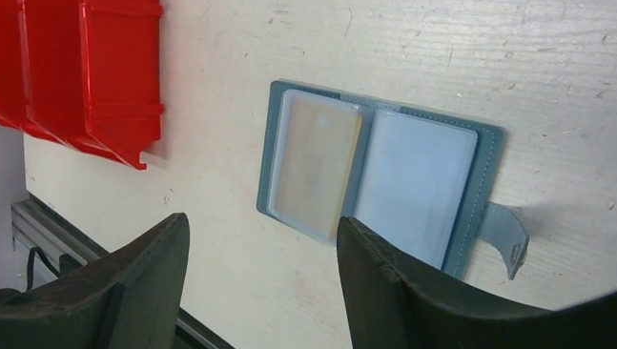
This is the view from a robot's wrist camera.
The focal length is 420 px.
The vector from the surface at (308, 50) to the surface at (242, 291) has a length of 21.2 centimetres.
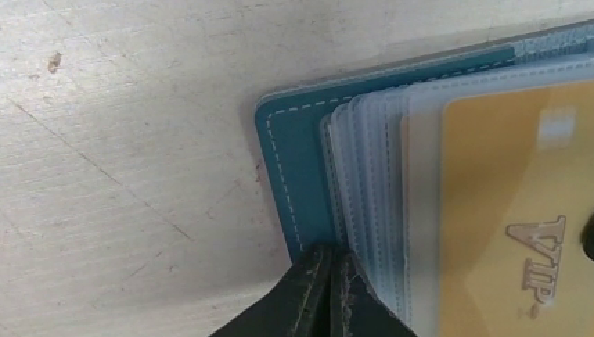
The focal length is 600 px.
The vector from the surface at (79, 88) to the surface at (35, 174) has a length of 2.2 centimetres.
